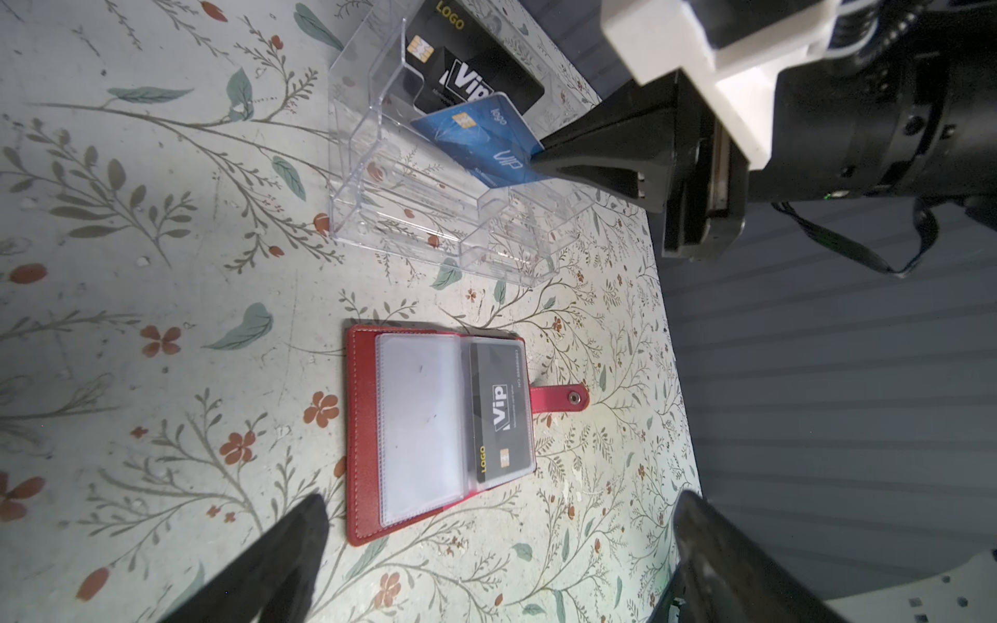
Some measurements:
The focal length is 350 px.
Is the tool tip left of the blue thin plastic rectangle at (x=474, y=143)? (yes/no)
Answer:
No
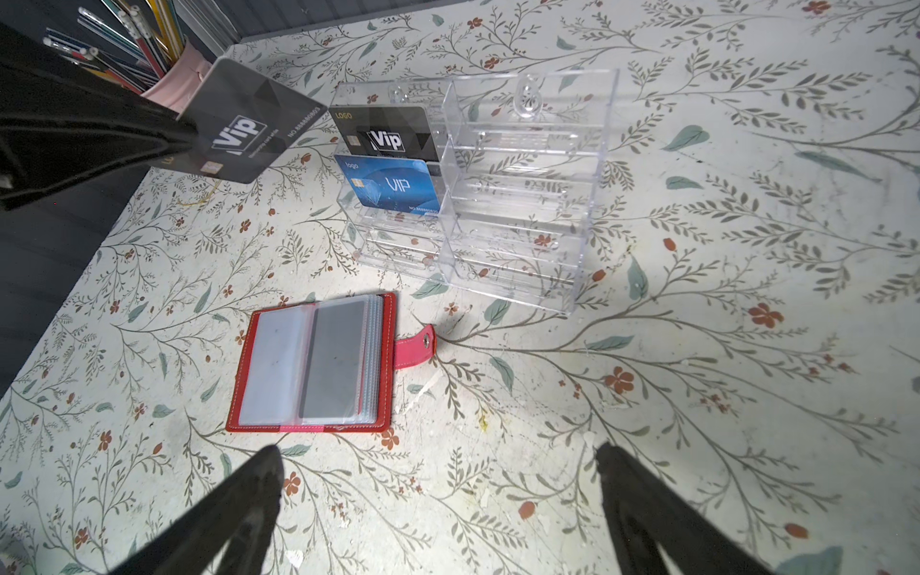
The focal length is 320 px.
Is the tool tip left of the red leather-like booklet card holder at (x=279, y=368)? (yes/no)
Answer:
No
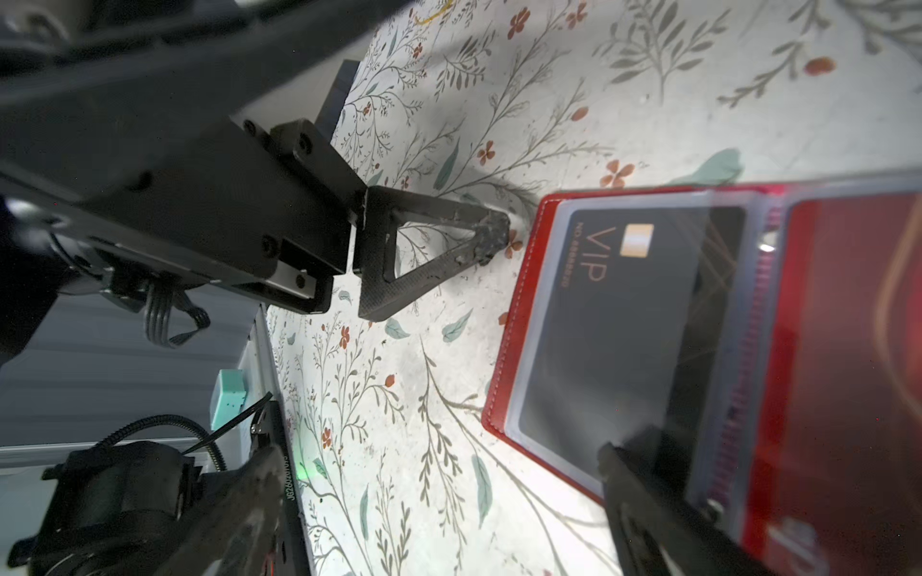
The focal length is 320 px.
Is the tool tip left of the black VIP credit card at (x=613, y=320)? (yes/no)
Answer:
Yes
